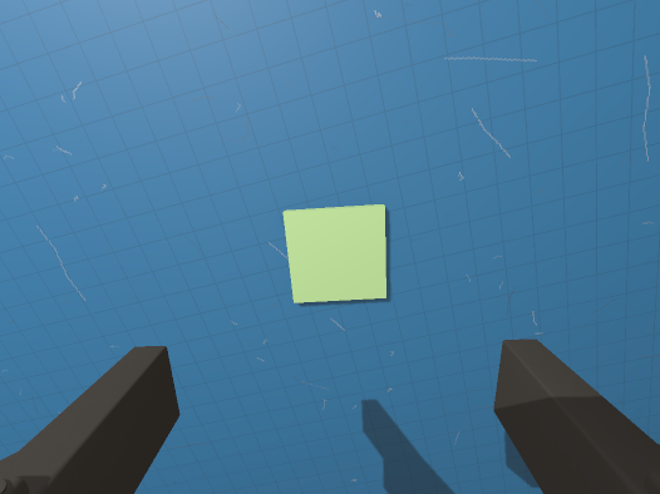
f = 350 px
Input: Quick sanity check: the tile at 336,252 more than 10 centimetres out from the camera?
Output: yes
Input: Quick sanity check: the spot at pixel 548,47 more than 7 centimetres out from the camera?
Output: yes
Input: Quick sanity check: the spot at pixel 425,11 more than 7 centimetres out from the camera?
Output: yes
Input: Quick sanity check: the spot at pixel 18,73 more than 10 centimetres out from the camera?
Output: yes
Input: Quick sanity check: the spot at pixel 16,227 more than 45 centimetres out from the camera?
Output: no
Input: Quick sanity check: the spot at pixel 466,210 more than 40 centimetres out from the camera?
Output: no
